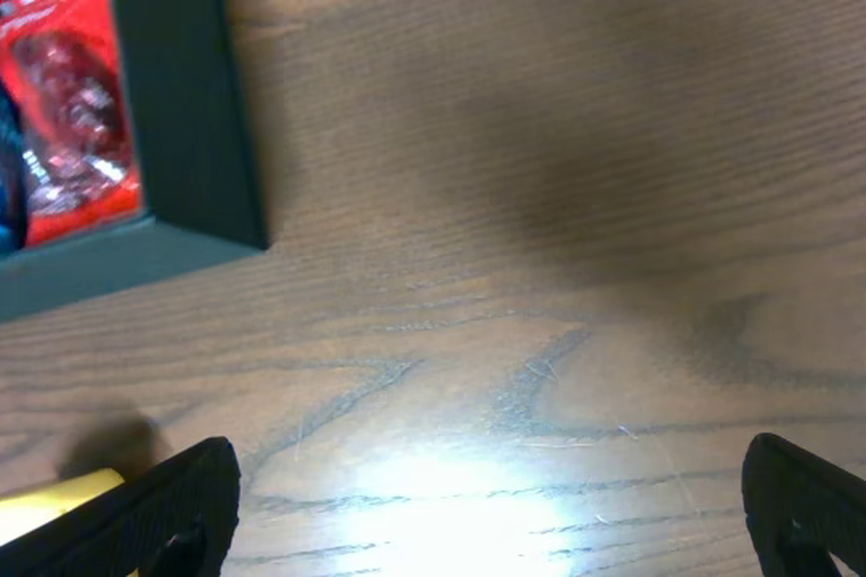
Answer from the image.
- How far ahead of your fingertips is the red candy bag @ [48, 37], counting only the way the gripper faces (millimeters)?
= 185
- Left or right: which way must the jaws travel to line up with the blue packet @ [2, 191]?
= left
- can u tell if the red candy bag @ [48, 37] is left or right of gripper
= left
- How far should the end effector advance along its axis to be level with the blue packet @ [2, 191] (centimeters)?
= 15.7
